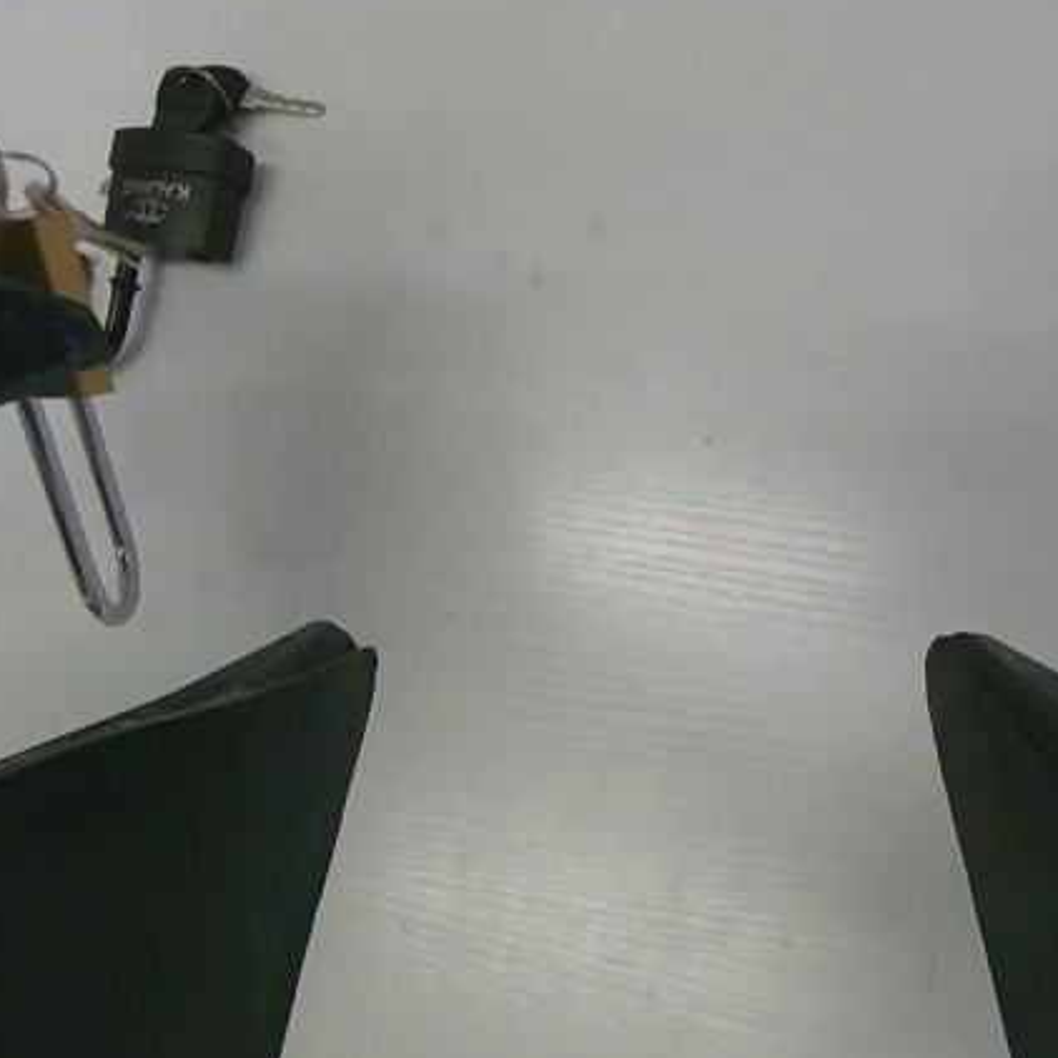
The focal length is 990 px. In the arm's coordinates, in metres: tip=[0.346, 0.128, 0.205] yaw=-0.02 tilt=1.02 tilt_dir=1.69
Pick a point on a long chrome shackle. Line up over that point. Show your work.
Long chrome shackle: at (89, 517)
Going straight down, the gripper lands at: (778, 657)
Error right in the picture ≈ -0.288 m
Error up in the picture ≈ 0.056 m
Picture right, in the arm's axes = (cos(yaw), sin(yaw)) = (cos(-0.02), sin(-0.02)) = (1.000, -0.020)
Picture up, in the arm's axes = (-sin(yaw), cos(yaw)) = (0.020, 1.000)
Move = error right × picture right + error up × picture up = -0.288 × (1.000, -0.020) + 0.056 × (0.020, 1.000) = (-0.287, 0.062) m
Goal = tip + move = (0.346, 0.128) + (-0.287, 0.062) = (0.059, 0.190) m
Length of the move = √((-0.287)² + 0.062²) = 0.294 m
Lined up before the move (within 0.02 m)? 0.294 ≥ 0.02, so no
